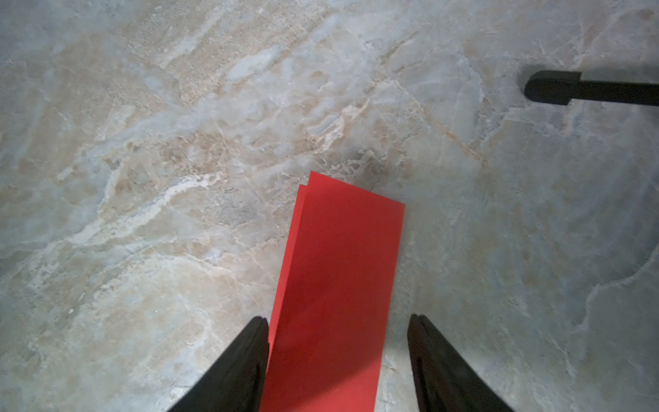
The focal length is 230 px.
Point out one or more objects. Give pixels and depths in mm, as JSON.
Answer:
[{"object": "folded red paper", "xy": [335, 286], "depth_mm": 105}]

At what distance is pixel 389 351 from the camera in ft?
0.40

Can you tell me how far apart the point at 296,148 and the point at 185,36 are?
10.7cm

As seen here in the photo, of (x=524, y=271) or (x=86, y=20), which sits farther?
(x=86, y=20)

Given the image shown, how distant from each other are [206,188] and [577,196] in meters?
0.21

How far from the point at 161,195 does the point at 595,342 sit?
0.25m

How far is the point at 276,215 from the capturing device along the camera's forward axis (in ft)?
0.44

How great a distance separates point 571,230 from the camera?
0.417 ft

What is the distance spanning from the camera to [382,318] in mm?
114

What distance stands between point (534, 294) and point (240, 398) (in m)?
0.15

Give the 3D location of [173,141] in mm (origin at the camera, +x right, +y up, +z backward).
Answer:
(-100, 36, -142)

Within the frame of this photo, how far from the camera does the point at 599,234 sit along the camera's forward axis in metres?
0.13

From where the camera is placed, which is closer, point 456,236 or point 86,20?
point 456,236

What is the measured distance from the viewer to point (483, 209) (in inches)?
5.11

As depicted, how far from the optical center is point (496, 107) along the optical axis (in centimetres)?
13.8

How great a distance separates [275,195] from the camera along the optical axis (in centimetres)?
13.5

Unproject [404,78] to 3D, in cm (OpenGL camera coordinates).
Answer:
(4.2, 7.2, -14.2)
